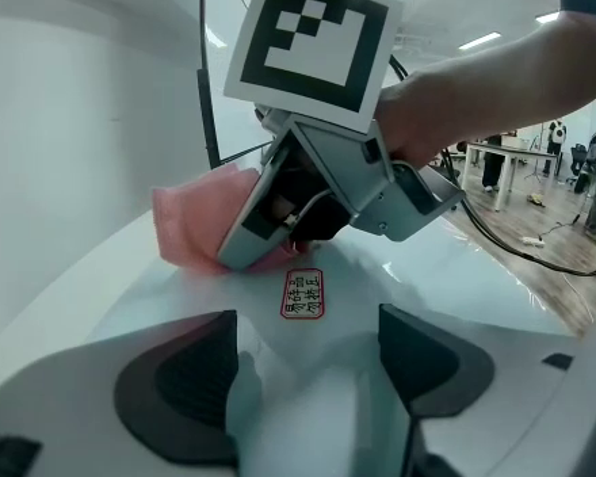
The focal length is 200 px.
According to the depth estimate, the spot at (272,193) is 124 mm from the camera.
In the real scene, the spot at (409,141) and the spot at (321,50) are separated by 77 mm, point to point.
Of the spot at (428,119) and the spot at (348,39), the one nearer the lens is the spot at (348,39).
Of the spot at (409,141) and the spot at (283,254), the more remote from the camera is the spot at (283,254).
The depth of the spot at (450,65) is 86 mm.
